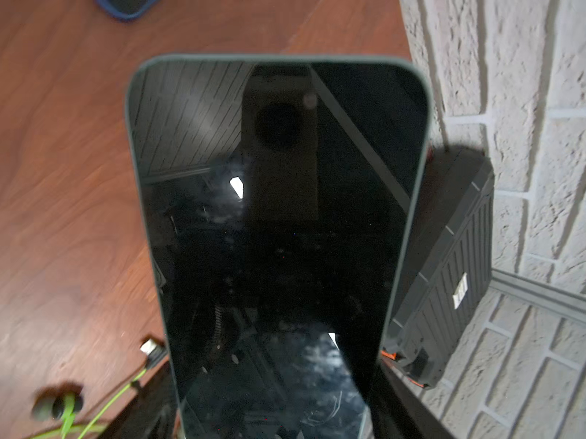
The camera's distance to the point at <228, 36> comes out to 0.17 meters.
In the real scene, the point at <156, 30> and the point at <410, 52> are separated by 0.30 meters, point to point.
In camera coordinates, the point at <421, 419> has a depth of 0.07 meters.
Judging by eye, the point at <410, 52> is 0.32 meters from the camera.
